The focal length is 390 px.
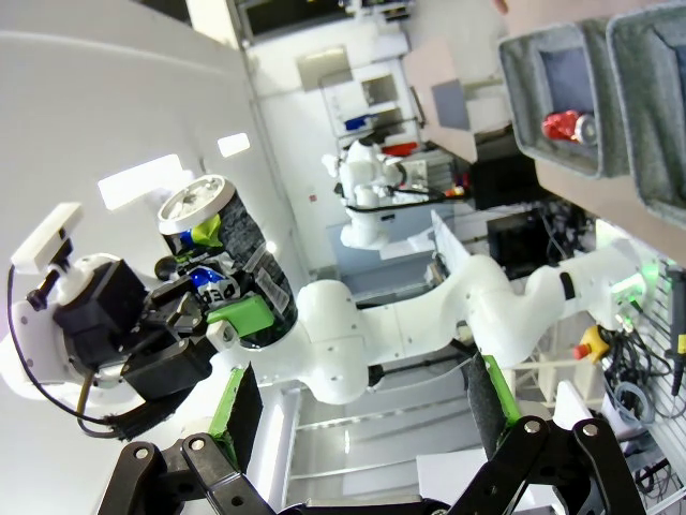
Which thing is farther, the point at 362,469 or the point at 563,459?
the point at 362,469

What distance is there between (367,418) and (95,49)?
12.628ft

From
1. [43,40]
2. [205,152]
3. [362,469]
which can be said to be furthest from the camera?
[205,152]

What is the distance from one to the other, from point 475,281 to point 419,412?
125.24 inches

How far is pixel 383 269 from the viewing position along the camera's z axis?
5.530 metres

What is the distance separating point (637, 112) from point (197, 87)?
13.184 feet

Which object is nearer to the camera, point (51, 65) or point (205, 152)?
point (51, 65)

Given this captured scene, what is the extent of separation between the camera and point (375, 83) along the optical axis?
515.2 cm

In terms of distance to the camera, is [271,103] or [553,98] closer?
[553,98]

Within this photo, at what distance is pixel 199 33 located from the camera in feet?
12.470

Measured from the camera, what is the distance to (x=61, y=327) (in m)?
0.248

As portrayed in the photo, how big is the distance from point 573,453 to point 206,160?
12.155 feet

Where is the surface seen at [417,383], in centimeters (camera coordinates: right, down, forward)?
(77.8, 121.6, 391.5)

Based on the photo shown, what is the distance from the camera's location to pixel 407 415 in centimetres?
356.4

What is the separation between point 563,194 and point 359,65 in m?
5.136

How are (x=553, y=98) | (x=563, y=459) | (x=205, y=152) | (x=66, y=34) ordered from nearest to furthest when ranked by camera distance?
(x=563, y=459) < (x=553, y=98) < (x=66, y=34) < (x=205, y=152)

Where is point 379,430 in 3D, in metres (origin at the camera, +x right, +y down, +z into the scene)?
(0.351, 1.544, 3.467)

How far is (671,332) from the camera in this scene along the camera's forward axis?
529 millimetres

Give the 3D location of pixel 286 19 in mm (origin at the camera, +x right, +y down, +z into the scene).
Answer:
(-809, -3566, 4866)

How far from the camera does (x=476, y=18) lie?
2.637 m

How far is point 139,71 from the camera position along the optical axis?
2.473 m

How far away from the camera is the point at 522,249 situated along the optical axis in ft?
8.973

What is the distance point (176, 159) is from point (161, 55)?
1.050m
